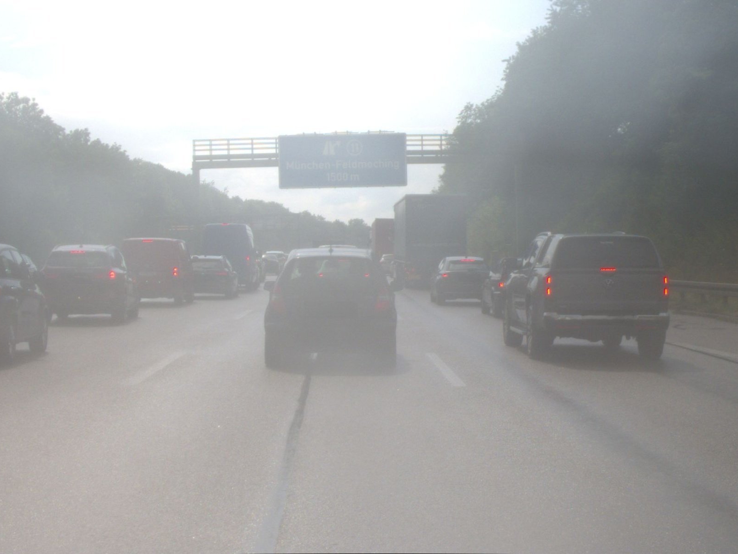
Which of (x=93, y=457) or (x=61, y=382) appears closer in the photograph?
(x=93, y=457)

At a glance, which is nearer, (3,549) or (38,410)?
(3,549)

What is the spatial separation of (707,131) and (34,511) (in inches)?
2071

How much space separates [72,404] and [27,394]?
1164 millimetres

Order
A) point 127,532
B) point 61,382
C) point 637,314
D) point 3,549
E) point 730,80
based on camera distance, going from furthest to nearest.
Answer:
point 730,80 > point 637,314 > point 61,382 > point 127,532 > point 3,549

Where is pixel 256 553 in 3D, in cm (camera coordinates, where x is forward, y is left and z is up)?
(811, 58, -141)

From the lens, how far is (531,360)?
22262mm

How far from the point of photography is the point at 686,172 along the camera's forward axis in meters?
60.0

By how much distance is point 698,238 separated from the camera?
5679 cm

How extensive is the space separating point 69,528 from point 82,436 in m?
4.45

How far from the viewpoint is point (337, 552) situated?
26.7 feet

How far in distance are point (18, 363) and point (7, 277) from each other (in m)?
1.16

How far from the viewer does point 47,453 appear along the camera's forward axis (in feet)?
38.6

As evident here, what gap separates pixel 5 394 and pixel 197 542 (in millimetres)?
8762

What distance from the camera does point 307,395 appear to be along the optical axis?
16.9 m

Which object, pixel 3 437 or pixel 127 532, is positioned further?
pixel 3 437

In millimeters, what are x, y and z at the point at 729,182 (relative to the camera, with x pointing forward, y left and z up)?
(58603, -13342, 3468)

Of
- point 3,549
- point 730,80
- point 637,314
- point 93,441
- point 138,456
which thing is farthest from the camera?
point 730,80

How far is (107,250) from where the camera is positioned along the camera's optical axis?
33005mm

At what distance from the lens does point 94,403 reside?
15.7 metres

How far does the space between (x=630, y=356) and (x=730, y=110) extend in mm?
34794

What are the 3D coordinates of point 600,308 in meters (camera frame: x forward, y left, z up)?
(21.34, -3.13, -0.42)

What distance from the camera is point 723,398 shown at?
54.9 feet
